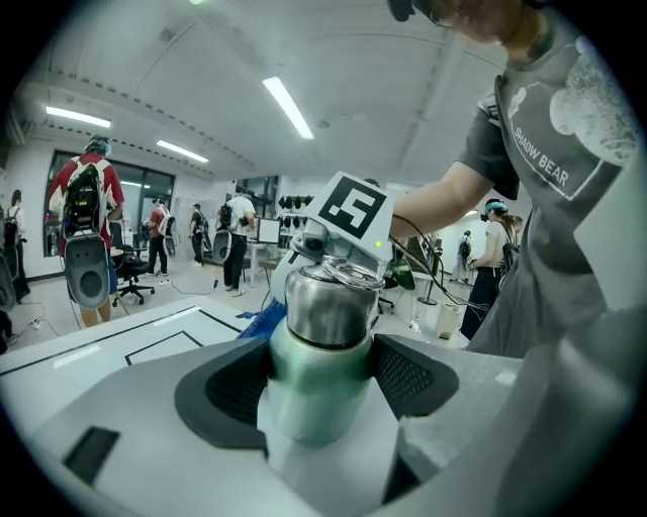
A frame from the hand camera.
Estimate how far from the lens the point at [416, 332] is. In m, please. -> Approximately 1.624 meters
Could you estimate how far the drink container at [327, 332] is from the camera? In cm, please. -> Approximately 6.7 centimeters
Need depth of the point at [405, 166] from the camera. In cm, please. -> Approximately 269.2 centimeters
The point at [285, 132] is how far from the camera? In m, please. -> Approximately 2.320 meters
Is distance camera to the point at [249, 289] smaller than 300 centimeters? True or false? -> True
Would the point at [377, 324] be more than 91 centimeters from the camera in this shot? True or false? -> True
